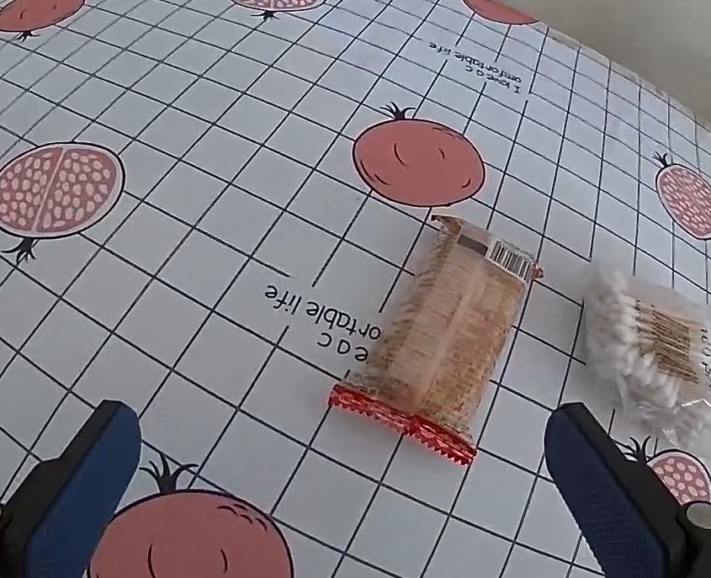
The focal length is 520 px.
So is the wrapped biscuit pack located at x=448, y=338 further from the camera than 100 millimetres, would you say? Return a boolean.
True
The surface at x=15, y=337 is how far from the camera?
17.8 centimetres
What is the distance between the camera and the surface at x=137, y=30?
28.0 centimetres
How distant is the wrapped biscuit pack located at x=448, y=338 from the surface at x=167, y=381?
10.6 centimetres
